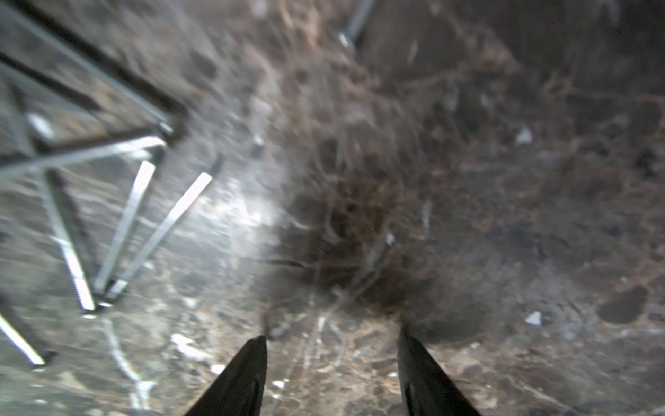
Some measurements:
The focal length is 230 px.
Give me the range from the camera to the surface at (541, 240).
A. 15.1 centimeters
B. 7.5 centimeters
B. 7.5 centimeters
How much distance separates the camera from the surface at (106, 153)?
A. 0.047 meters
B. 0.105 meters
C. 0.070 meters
C. 0.070 meters
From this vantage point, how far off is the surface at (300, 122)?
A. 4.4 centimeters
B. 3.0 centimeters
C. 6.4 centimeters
C. 6.4 centimeters
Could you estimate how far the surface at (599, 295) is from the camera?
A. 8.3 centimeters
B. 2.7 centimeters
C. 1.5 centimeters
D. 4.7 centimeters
A. 8.3 centimeters
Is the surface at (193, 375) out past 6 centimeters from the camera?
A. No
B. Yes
B. Yes
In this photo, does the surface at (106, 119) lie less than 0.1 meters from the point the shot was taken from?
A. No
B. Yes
B. Yes
